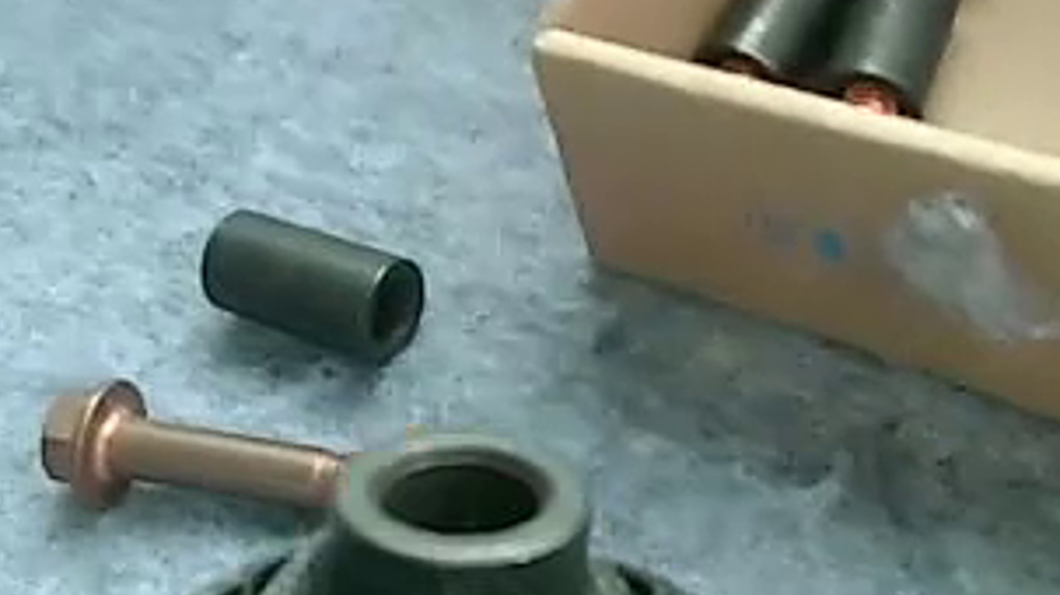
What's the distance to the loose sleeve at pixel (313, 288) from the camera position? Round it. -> Close to 25 cm.
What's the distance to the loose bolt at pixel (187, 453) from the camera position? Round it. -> Close to 24 cm.
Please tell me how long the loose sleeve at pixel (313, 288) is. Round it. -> It's 4 cm long.
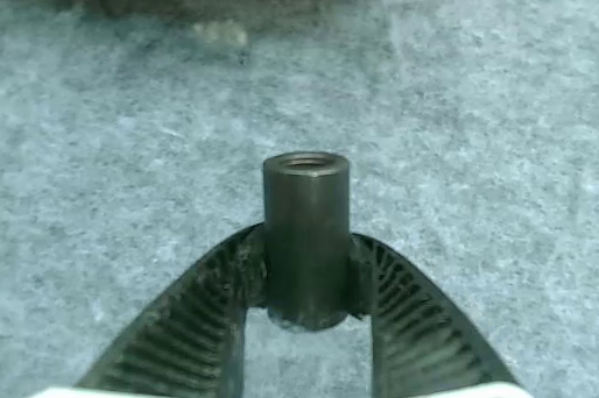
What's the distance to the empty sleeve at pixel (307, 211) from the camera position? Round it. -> Close to 10 cm.
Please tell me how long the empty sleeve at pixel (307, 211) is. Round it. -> It's 4 cm long.
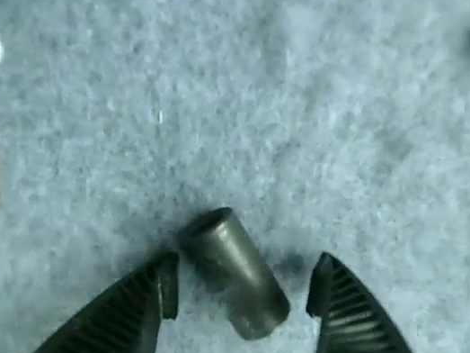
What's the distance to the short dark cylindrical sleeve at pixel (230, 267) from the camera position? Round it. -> Close to 11 cm.
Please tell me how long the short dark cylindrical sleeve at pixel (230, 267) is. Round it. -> It's 4 cm long.
